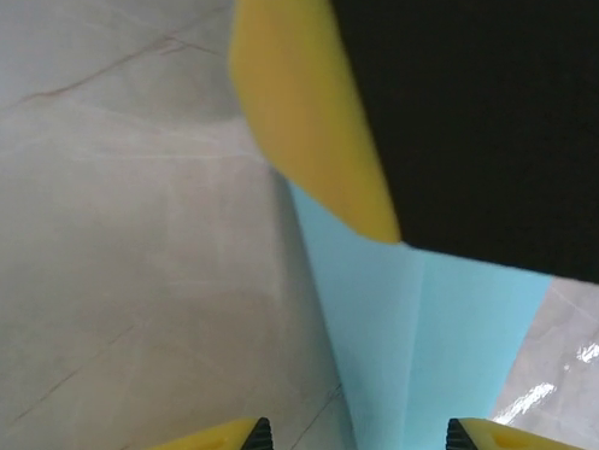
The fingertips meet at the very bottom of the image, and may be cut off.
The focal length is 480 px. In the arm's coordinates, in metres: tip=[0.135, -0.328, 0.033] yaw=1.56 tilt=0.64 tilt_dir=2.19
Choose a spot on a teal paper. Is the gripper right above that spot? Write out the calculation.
Teal paper: at (434, 334)
Where the gripper would land: (317, 411)
Error right in the picture: about 0.033 m
Error up in the picture: about 0.014 m
Picture right, in the arm's axes = (cos(yaw), sin(yaw)) = (cos(1.56), sin(1.56)) = (0.011, 1.000)
Picture up, in the arm's axes = (-sin(yaw), cos(yaw)) = (-1.000, 0.011)
Move = error right * picture right + error up * picture up = 0.033 * (0.011, 1.000) + 0.014 * (-1.000, 0.011) = (-0.014, 0.033) m
New position = tip + move = (0.135, -0.328) + (-0.014, 0.033) = (0.121, -0.295) m
Length of the move = sqrt((-0.014)^2 + 0.033^2) = 0.036 m
Lined up (within 0.02 m)? 0.036 >= 0.02, so no
